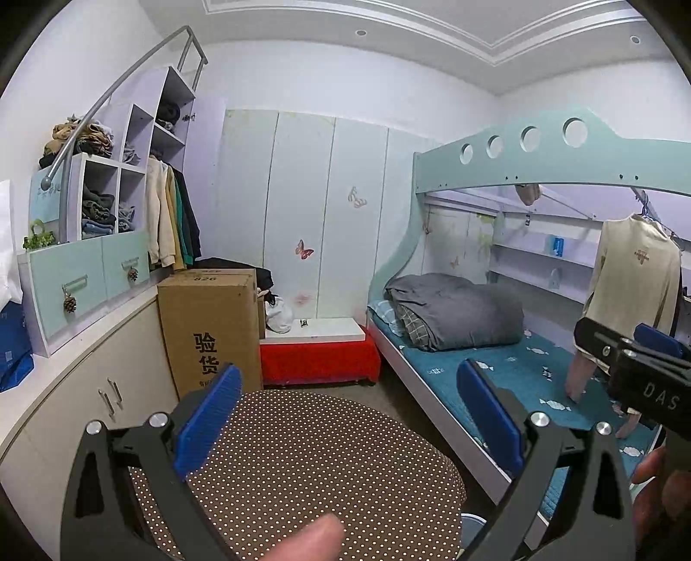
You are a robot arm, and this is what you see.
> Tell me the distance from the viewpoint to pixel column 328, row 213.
~176.1 cm.
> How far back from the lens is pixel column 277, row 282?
~179.5 cm.
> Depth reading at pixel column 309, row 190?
~169.1 cm.
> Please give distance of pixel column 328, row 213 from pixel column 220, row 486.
~168.0 cm.
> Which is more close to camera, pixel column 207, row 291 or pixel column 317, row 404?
Pixel column 317, row 404.
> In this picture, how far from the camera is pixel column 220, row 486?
~30.6 cm.
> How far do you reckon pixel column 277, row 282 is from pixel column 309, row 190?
~66.4 cm.
